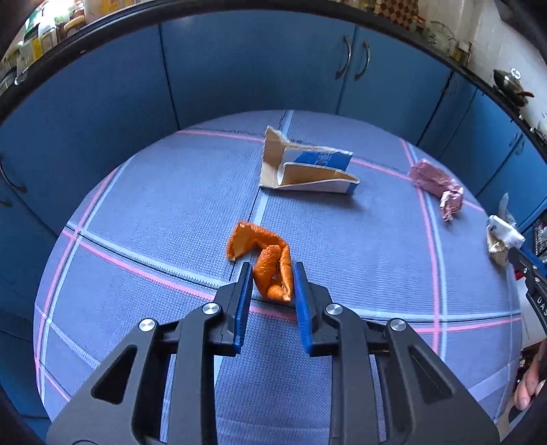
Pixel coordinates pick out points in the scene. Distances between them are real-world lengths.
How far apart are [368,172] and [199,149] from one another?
6.95 inches

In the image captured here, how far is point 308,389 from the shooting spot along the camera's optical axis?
0.097 metres

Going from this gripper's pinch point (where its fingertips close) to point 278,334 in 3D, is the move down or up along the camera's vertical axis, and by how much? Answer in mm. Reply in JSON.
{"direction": "down", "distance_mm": 35}

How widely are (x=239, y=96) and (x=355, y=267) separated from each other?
0.329 m

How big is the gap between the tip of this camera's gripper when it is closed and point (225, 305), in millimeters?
51

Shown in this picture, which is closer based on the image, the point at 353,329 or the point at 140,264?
the point at 353,329

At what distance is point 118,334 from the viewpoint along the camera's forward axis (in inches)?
4.03

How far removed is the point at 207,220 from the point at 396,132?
83.4 centimetres

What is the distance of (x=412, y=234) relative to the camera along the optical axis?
6.33 inches

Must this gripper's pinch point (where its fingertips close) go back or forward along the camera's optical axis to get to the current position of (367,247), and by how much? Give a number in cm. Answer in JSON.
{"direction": "forward", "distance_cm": 2.2}

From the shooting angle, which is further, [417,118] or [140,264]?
[417,118]

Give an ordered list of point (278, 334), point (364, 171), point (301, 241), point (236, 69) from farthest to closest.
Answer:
point (236, 69) → point (364, 171) → point (301, 241) → point (278, 334)

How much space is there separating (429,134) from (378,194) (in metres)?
1.138

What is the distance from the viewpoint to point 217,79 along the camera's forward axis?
27.5 centimetres

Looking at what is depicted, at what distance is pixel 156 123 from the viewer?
279 millimetres

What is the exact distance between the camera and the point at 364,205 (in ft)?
0.572

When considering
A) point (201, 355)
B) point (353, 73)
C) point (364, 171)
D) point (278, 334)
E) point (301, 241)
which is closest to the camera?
point (201, 355)

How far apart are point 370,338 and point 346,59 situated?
49.1cm

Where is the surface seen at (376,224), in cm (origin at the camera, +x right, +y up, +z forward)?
(8.8, -0.3, 16.5)

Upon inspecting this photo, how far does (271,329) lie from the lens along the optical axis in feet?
0.388

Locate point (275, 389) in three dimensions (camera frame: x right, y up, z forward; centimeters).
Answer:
(0.2, -10.2, 9.7)

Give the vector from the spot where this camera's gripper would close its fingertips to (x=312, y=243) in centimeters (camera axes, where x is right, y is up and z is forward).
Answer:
(2.9, 1.8, 2.1)

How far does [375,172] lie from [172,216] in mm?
199

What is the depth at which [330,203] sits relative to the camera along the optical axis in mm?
173

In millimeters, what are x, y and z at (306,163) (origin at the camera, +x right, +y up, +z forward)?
(29, 49, 175)

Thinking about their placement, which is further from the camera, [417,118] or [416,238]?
[417,118]

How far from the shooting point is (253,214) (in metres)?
0.162
